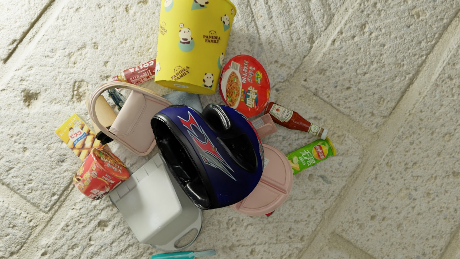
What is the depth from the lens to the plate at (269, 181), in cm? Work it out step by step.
Opposite edges: (282, 152), (248, 215)
True span across the line of sight ≈ 21.7 cm
Apparent span = √((282 - 248)² + (215 - 152)²) = 72 px
Focal length ≈ 330 px
Distance = focal length · true span / apparent span = 330 · 21.7 / 72 = 99.5 cm
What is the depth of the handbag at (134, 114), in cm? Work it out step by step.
Opposite edges: (86, 104), (155, 145)
True span across the line of sight ≈ 23.6 cm
Apparent span = √((155 - 86)² + (145 - 104)²) = 80 px
Distance = focal length · true span / apparent span = 330 · 23.6 / 80 = 97.4 cm
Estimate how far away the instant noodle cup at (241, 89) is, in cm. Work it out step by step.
Opposite edges: (247, 55), (247, 117)
True span across the line of sight ≈ 19.3 cm
Apparent span = 117 - 55 = 62 px
Distance = focal length · true span / apparent span = 330 · 19.3 / 62 = 102.7 cm
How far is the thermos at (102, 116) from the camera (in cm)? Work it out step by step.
Opposite edges: (103, 96), (97, 138)
True span across the line of sight ≈ 13.5 cm
Apparent span = √((103 - 97)² + (138 - 96)²) = 42 px
Distance = focal length · true span / apparent span = 330 · 13.5 / 42 = 106.1 cm
